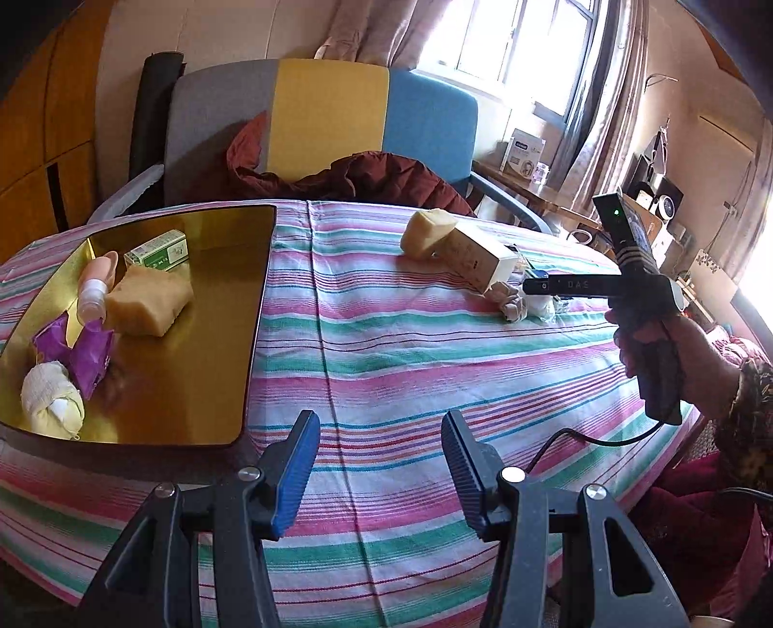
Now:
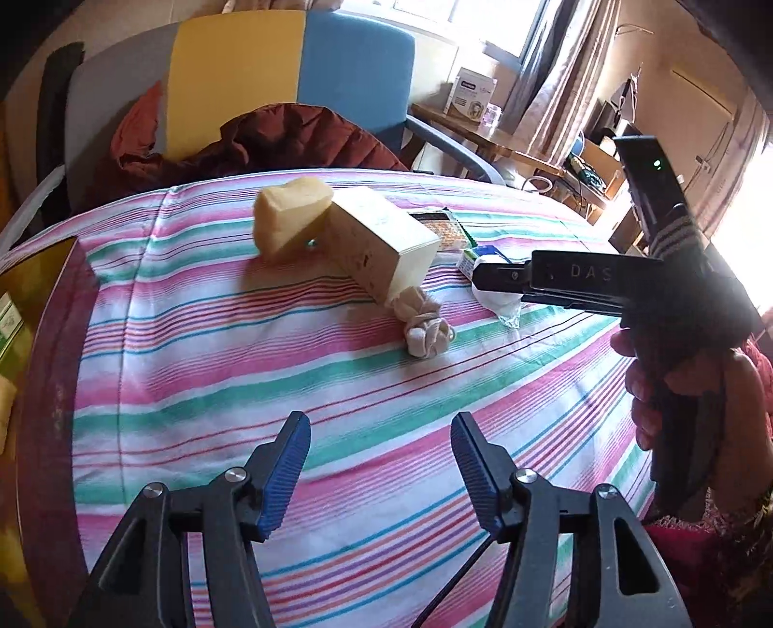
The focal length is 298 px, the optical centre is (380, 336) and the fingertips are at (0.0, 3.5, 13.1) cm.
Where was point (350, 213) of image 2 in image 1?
[466, 235]
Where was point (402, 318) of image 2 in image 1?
[496, 300]
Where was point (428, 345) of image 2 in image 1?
[518, 312]
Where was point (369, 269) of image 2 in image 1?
[477, 270]
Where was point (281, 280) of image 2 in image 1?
[421, 270]
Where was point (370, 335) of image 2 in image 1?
[479, 306]
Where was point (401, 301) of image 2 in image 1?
[494, 290]
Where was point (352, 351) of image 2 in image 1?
[472, 311]
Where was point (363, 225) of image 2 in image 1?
[476, 242]
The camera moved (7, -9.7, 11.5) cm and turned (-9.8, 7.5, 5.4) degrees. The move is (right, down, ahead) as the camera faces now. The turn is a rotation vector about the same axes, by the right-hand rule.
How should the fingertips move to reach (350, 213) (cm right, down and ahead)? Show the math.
Match in image 1: (466, 235)
Lens distortion: too large to triangulate
Depth ≈ 20.7 cm
Right of the camera ≈ -2.2 cm
Down from the camera ≈ -9.2 cm
From the fingertips = (right, down, depth) − fingertips = (-2.2, -9.2, 20.7) − (0.0, 3.5, 13.1) = (-2.2, -12.7, 7.6) cm
Between the fingers? no
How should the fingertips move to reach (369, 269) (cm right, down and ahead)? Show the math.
Match in image 1: (477, 270)
Lens distortion: too large to triangulate
Depth ≈ 21.7 cm
Right of the camera = (x − centre x) × depth ÷ focal length = (369 − 380) × 21.7 ÷ 298 = -0.8 cm
Down from the camera = (y − centre y) × depth ÷ focal length = (269 − 336) × 21.7 ÷ 298 = -4.9 cm
From the fingertips = (right, down, depth) − fingertips = (-0.8, -4.9, 21.7) − (0.0, 3.5, 13.1) = (-0.8, -8.4, 8.6) cm
Between the fingers? no
